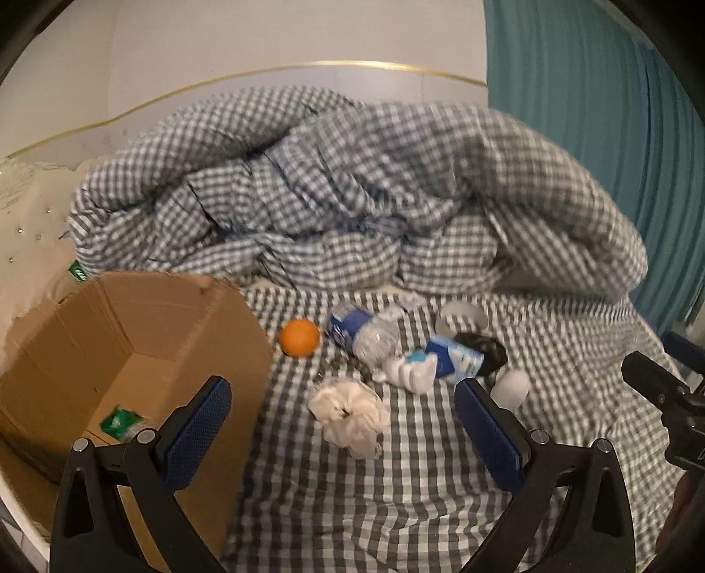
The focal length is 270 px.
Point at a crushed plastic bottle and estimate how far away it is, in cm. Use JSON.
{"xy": [368, 337], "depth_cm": 33.4}
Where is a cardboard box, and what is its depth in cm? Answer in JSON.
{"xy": [135, 341], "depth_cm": 32.7}
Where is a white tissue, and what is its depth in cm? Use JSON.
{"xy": [417, 377], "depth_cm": 28.8}
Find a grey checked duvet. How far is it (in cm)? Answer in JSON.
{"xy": [324, 194], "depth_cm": 40.5}
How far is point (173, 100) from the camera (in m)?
0.904
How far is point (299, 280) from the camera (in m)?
0.472
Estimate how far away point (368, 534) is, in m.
0.178
